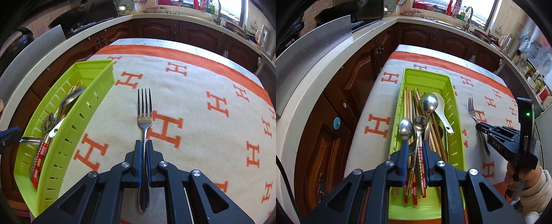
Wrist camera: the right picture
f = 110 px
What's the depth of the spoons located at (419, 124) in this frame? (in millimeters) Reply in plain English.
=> The spoons located at (419, 124) sits about 192 millimeters away.
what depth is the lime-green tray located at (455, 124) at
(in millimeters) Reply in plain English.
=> 194 millimeters or so.
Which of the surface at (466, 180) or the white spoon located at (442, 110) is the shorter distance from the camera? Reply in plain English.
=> The surface at (466, 180), I think.
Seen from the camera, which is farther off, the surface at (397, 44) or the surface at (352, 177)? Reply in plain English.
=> The surface at (397, 44), I'd say.
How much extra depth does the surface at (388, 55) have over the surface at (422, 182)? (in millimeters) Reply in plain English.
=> 545 millimeters more distance.
